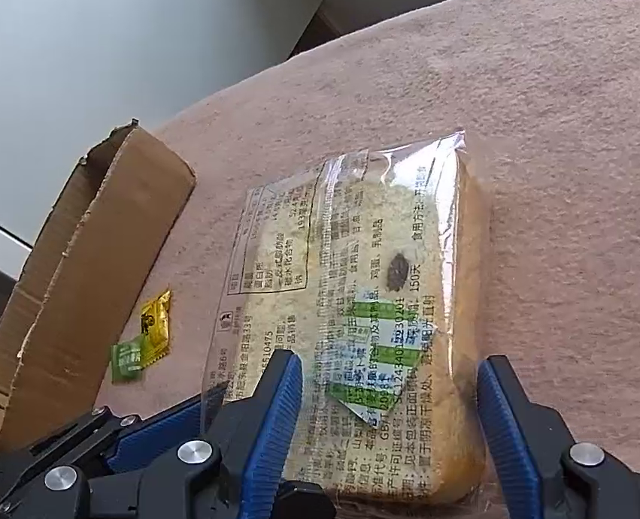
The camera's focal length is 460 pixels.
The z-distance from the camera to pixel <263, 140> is 11 inches.
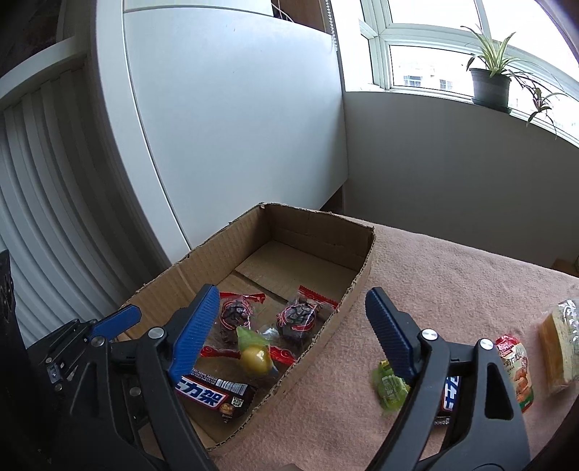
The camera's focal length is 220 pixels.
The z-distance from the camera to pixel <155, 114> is 8 inches.
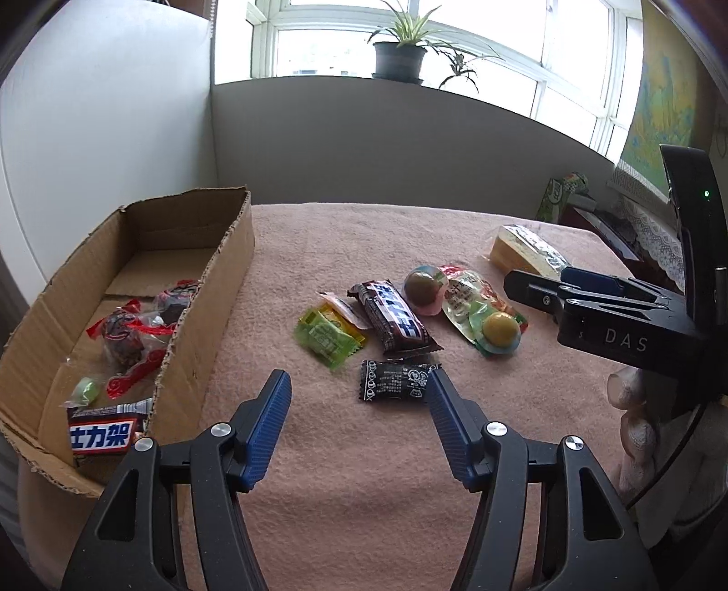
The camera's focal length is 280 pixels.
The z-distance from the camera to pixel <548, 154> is 28 inches.
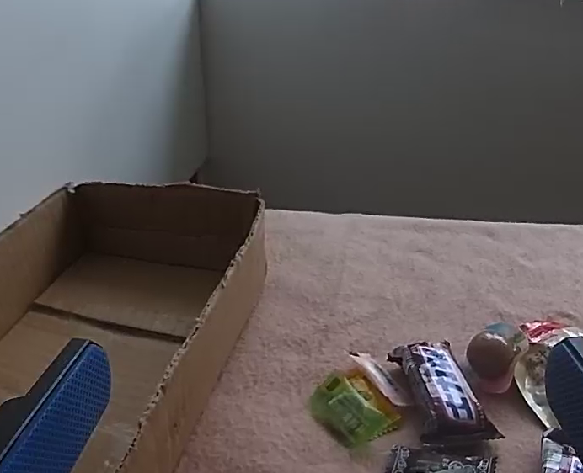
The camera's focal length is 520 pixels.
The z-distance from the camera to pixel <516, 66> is 30 inches.
